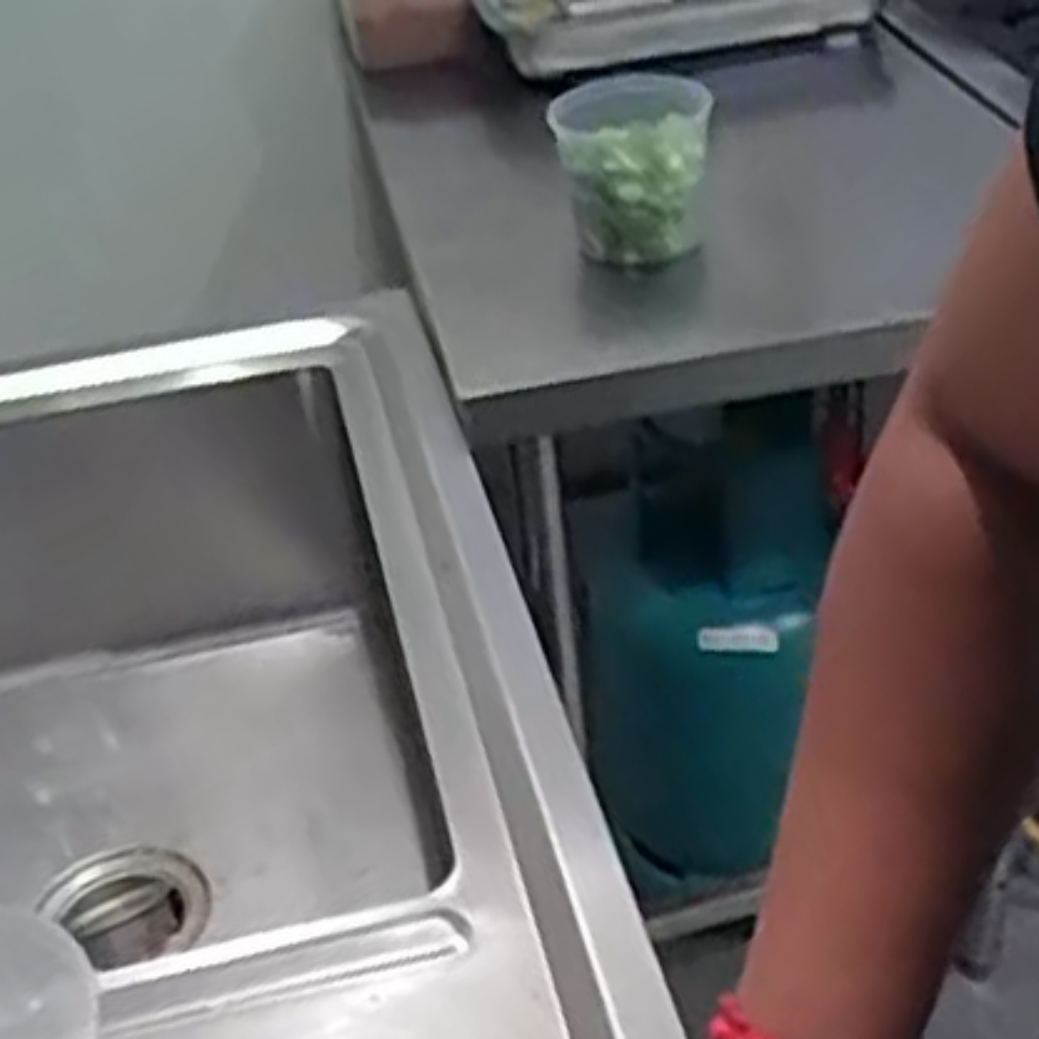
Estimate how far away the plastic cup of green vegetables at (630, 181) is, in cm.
111.9
